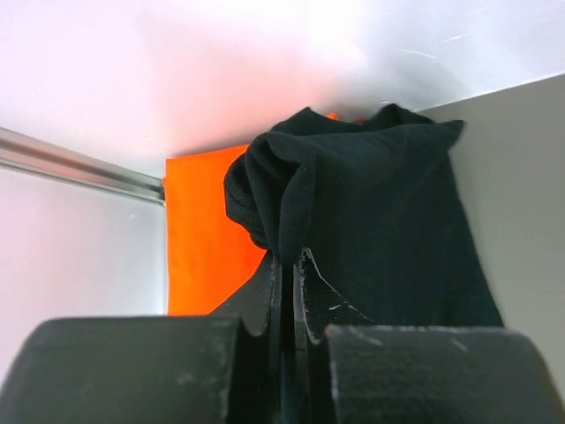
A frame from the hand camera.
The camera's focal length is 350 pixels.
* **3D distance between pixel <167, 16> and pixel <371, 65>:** 15.4 cm
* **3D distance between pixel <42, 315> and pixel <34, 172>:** 15.1 cm
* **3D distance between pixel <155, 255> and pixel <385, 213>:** 36.3 cm
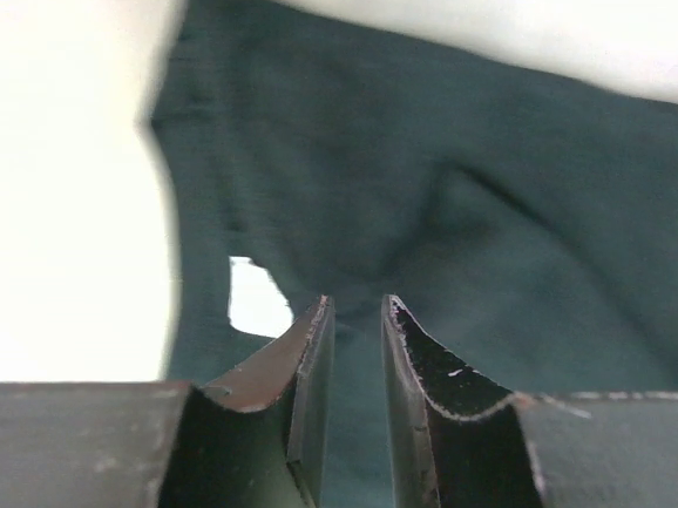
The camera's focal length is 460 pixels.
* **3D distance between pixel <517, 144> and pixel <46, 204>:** 20.6 cm
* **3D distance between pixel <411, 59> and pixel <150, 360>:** 18.3 cm
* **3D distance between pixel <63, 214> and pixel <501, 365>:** 20.5 cm
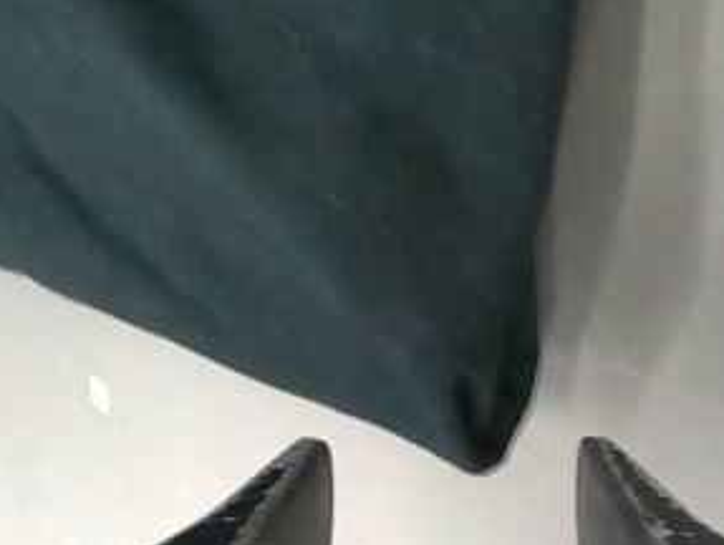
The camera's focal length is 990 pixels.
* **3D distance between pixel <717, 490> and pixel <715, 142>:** 6.7 cm
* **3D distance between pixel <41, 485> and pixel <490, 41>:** 20.6 cm
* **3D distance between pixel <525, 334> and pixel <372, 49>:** 5.8 cm
